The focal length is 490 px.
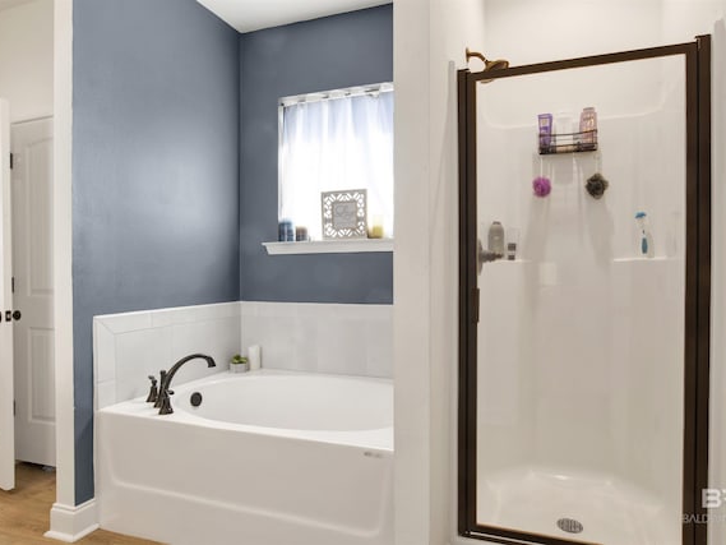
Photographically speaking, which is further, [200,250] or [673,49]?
[200,250]

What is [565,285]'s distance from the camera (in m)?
2.36

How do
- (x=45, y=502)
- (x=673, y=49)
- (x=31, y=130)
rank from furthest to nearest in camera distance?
(x=31, y=130), (x=45, y=502), (x=673, y=49)

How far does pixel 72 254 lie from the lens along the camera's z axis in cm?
225

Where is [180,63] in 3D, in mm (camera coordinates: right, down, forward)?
(-1069, -1229, 2912)

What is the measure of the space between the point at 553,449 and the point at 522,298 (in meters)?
0.75

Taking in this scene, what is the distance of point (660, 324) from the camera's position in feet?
6.67

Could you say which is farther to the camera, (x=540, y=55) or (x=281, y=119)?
(x=281, y=119)

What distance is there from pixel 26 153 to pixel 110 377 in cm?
163

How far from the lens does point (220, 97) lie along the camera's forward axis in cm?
322

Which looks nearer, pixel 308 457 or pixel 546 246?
pixel 308 457

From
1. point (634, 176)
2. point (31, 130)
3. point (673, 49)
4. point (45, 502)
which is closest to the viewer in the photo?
point (673, 49)

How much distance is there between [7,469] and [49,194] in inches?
60.9

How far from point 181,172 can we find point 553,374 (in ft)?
7.68

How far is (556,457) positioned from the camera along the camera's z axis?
2324mm

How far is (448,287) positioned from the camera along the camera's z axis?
1907mm

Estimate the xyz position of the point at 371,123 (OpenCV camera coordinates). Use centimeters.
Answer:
(6, -93, 306)

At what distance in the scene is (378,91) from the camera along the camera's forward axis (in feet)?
9.99

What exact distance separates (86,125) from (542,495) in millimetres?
2688

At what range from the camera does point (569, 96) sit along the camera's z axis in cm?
211

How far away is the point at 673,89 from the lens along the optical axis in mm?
1729

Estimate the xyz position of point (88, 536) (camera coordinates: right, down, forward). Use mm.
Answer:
(-1236, 1192, 2251)

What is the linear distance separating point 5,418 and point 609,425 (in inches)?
121
